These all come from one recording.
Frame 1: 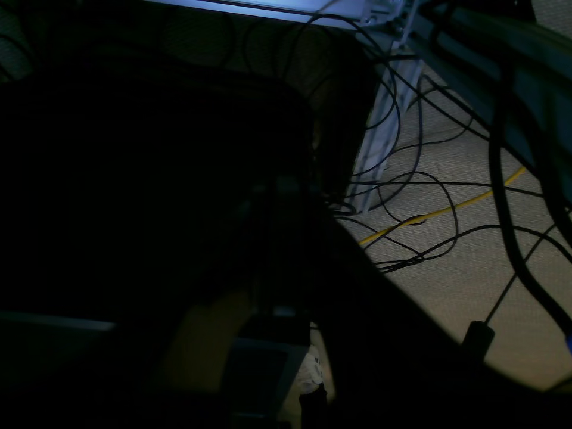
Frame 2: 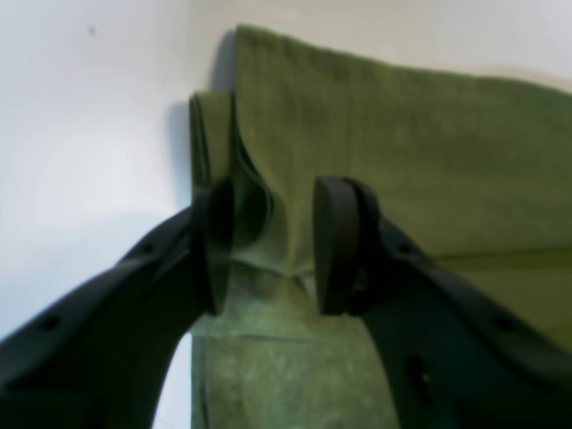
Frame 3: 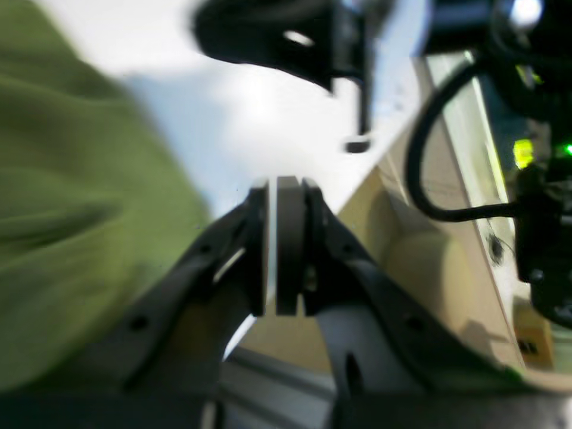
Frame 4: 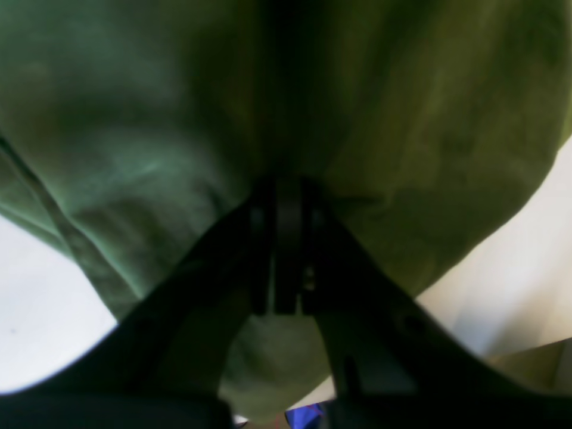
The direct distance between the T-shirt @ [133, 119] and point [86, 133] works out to 1.5 centimeters.
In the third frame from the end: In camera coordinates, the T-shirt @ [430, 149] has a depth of 16.4 centimeters.
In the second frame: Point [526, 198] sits 17.6 centimeters from the camera.
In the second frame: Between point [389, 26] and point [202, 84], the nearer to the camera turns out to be point [202, 84].
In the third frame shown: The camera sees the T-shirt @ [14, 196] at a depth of 16.3 centimeters.
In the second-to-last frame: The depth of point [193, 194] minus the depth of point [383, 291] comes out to 16.4 centimeters.
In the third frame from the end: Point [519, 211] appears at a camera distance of 17.5 centimeters.
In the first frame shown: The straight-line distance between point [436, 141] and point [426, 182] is 9.2 centimeters.
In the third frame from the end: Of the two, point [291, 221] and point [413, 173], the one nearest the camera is point [291, 221].
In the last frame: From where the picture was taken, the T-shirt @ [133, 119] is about 9.9 centimeters away.
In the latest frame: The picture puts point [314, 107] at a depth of 11.2 centimeters.
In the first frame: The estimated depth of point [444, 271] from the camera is 83.0 centimeters.
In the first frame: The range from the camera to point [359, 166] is 64.7 centimeters.
